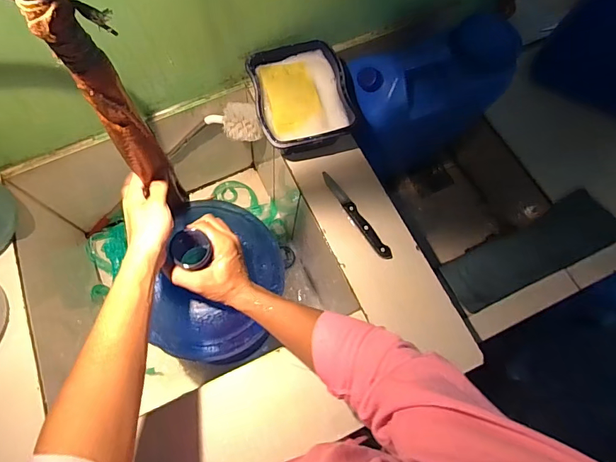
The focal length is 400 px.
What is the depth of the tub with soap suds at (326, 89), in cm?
72.6
